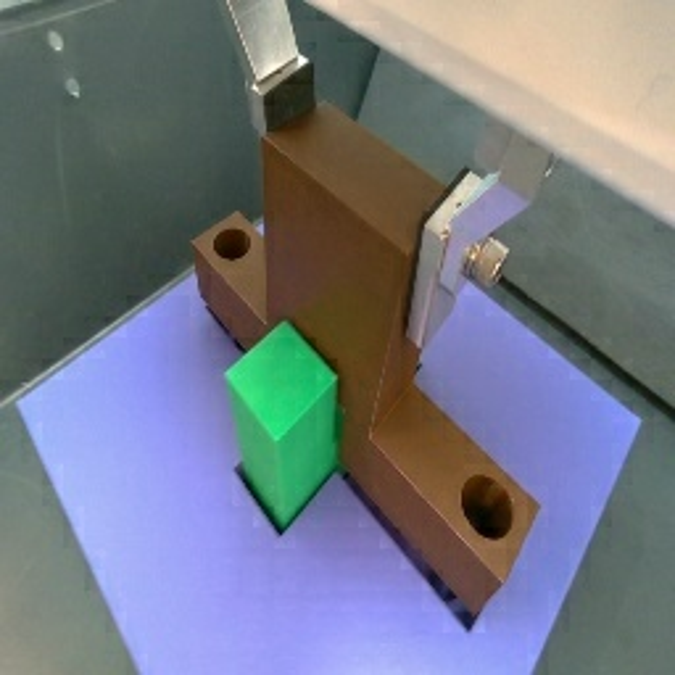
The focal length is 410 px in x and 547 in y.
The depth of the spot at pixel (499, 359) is 23.0 cm.
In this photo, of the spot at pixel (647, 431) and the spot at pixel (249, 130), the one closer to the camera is the spot at pixel (647, 431).
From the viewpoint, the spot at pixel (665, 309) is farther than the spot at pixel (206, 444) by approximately 8.4 cm.
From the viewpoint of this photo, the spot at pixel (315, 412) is 15.1 cm away.
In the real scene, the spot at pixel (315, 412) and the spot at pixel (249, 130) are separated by 24.8 cm, point to point.
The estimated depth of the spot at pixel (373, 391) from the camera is 14.2 cm.
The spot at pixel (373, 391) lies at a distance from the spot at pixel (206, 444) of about 9.4 cm.
